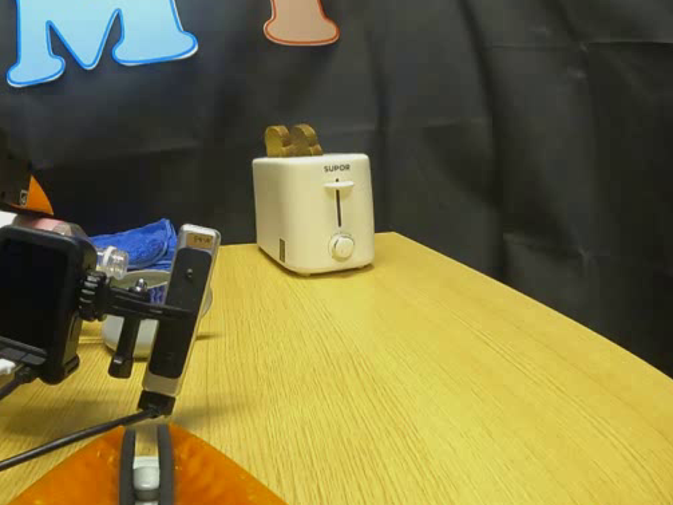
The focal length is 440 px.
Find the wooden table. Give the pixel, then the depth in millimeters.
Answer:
(434, 422), 239 millimeters

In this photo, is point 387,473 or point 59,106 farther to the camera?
point 59,106

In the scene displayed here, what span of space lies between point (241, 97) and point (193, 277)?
1.927 ft

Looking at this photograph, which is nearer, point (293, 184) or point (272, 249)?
point (293, 184)

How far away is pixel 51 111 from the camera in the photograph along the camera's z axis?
1.847 ft

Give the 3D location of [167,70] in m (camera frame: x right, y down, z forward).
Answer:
(-0.258, -0.356, 0.624)

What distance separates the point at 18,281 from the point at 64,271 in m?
0.022

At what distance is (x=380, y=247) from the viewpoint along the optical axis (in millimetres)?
715

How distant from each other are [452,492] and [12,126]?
31.53 inches

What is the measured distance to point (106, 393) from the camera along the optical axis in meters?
0.250

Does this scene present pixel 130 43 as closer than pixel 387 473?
No

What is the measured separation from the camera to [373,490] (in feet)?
0.593

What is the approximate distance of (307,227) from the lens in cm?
53.0

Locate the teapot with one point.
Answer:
[131, 336]

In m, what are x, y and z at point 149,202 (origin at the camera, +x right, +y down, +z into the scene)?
(-0.315, -0.098, 0.669)

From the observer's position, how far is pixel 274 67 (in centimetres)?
69.7

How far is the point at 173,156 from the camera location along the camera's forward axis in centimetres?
66.3

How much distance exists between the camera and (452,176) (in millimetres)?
804

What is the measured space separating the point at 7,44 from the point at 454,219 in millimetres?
906

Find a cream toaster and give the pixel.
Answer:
(313, 212)
